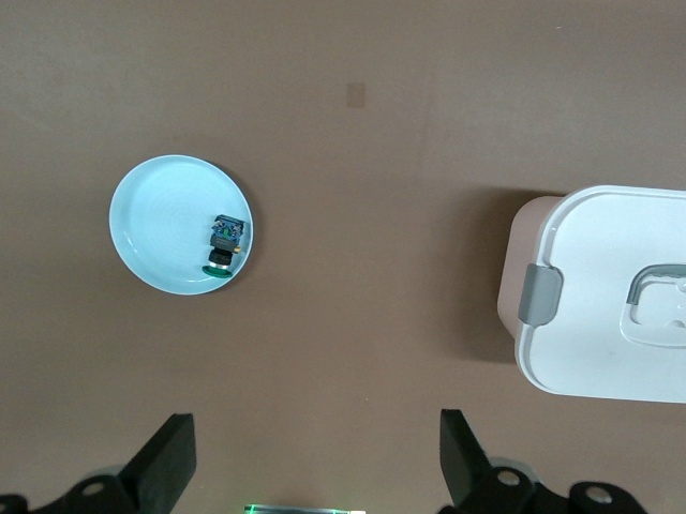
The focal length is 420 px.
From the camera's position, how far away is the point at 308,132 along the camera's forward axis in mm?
531

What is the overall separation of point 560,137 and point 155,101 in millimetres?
522

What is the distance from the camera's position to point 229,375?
0.610 meters

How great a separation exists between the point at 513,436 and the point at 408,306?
11.11 inches

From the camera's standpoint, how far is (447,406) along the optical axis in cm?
63.6

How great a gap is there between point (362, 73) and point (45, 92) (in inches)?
15.45

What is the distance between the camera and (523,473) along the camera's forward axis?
105 millimetres

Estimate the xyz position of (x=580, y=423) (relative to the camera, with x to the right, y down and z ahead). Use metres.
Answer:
(0.371, 0.257, 0.652)

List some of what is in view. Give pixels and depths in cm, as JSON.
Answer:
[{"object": "blue plate", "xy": [150, 230], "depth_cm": 55.1}]

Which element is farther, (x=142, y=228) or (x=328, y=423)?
(x=328, y=423)

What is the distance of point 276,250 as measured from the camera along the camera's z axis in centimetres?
56.7

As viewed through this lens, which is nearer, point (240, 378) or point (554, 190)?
point (554, 190)

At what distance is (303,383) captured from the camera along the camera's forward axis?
2.026 feet

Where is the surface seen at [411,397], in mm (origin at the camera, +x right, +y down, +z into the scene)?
(98, 207, 630)

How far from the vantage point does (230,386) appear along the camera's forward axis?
0.614m

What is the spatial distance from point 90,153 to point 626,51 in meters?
0.694

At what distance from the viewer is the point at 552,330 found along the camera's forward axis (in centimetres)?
43.7
